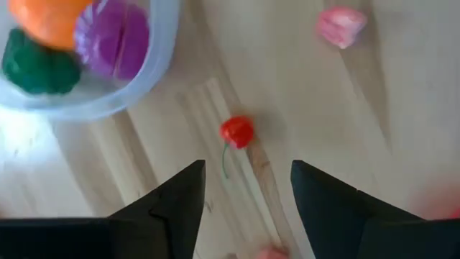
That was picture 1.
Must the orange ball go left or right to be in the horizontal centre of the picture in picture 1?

right

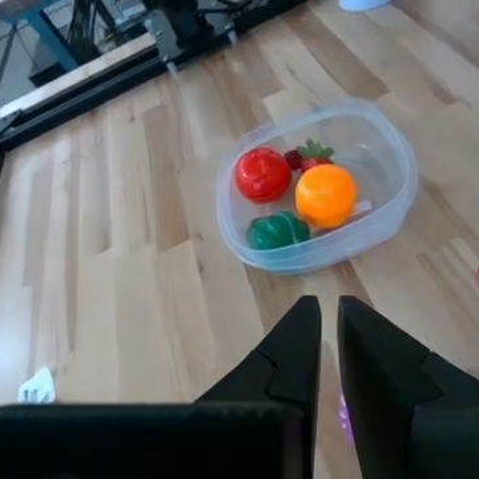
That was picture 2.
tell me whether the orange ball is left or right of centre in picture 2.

right

